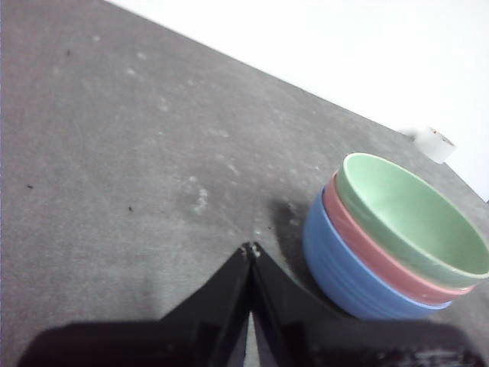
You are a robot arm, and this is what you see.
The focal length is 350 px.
Along the camera's depth axis, the green bowl @ (405, 214) relative to the red bowl @ (399, 277) is farther.
Gripper direction (vertical, image) to get closer to the blue bowl @ (341, 275): down.
Horizontally, the red bowl @ (399, 277) falls on this side of the gripper in the photo: right
The direction the blue bowl @ (341, 275) must move sideways to be horizontally centred in the image is left.
